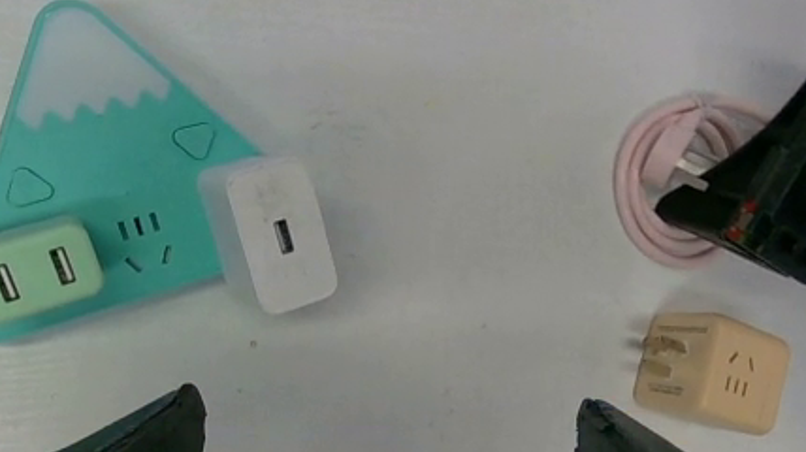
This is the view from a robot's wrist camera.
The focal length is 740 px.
Suppose someone pokes the tan cube adapter so it slides left in the picture; does it go toward the centre or away from the centre of the frame? toward the centre
Swiping the tan cube adapter toward the gripper: right or left, from the camera's view? left
For the white charger and the tan cube adapter to be equally far from the camera by moving only the white charger, should the white charger go away from the camera or toward the camera? away from the camera
Where would the teal triangular power strip land, top or bottom, once the image is given a quarter-turn counterclockwise? bottom
After a top-bottom mirror of this image, would the white charger sit in the left or right half? left
Moving straight at a fixed speed, which of the tan cube adapter or the white charger would take the camera fewer seconds to touch? the white charger
